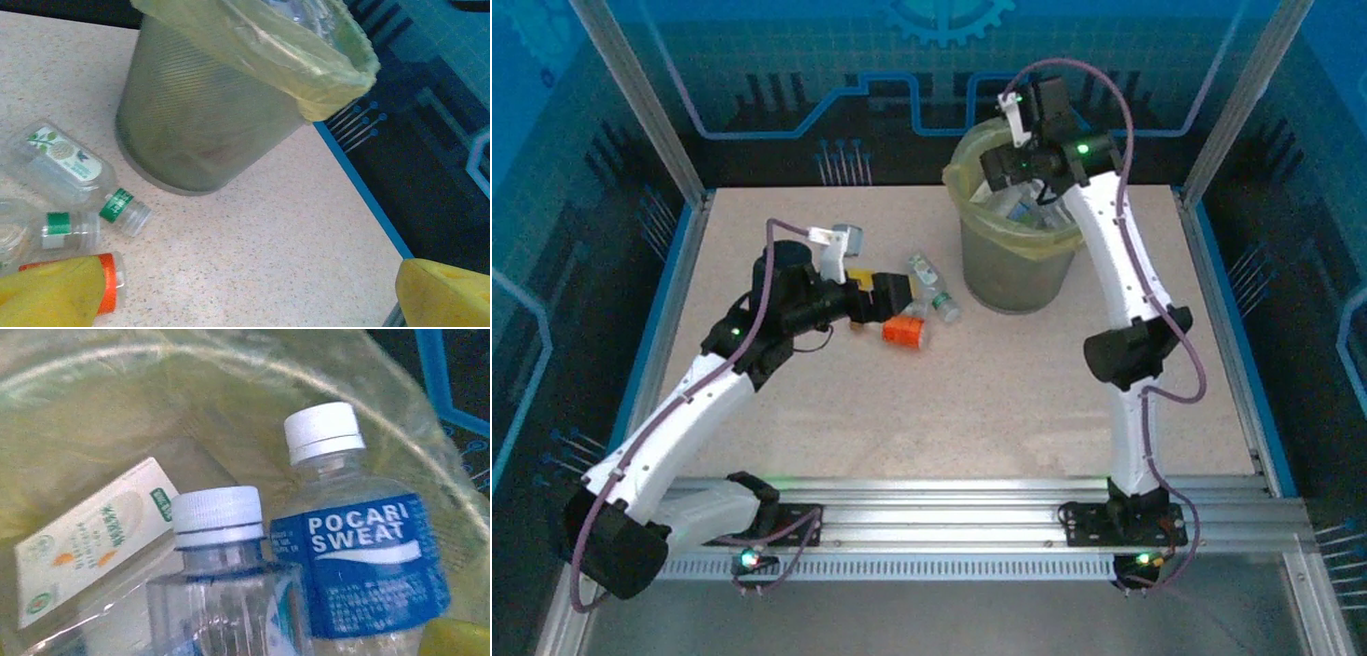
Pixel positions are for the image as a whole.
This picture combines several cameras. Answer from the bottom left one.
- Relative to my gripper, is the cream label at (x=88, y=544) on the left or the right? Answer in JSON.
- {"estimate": "left"}
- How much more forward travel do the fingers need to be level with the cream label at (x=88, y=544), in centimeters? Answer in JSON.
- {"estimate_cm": 9.8}
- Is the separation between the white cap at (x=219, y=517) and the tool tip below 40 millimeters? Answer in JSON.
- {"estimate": false}
